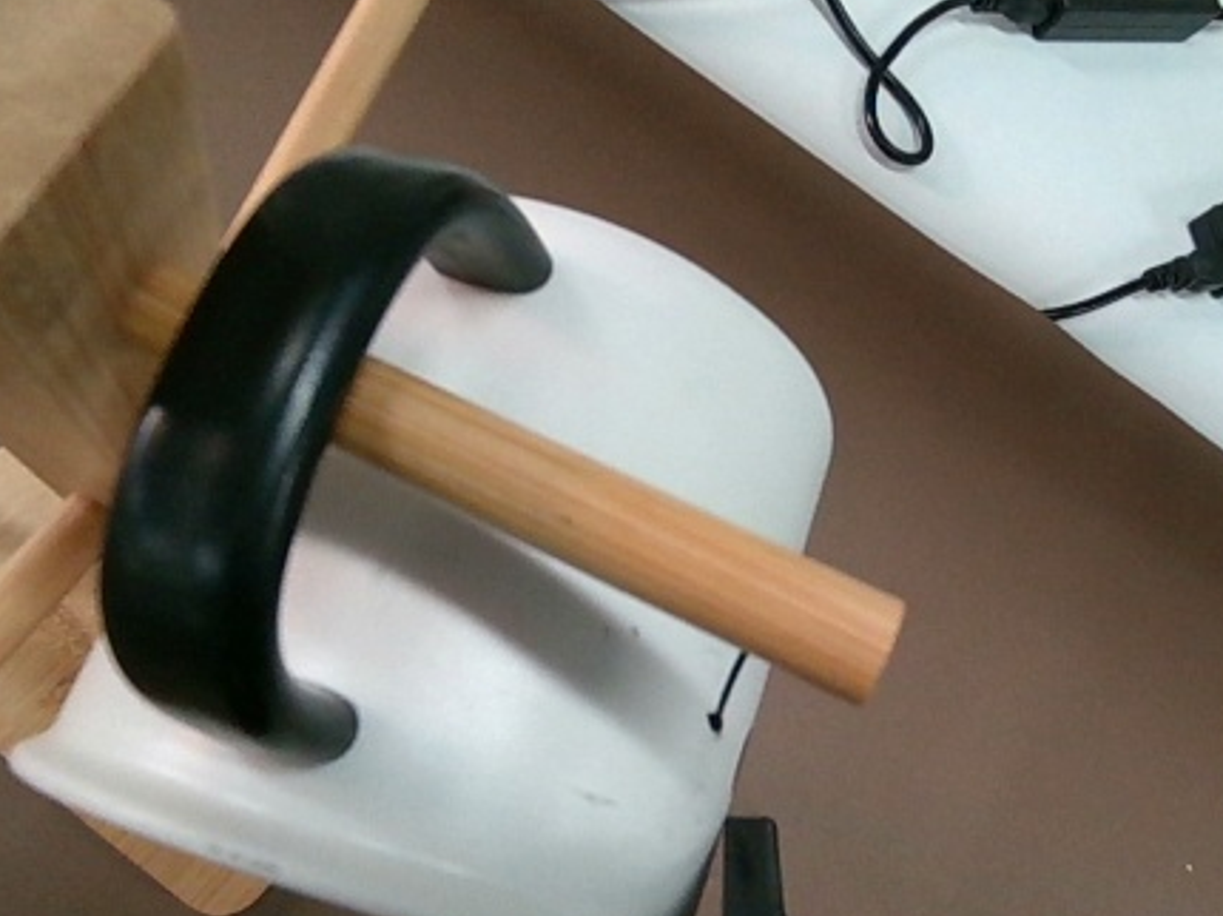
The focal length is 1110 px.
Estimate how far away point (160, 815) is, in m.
0.107
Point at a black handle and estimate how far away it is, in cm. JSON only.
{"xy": [243, 411], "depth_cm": 8.3}
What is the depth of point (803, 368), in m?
0.148
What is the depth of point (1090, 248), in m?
0.561
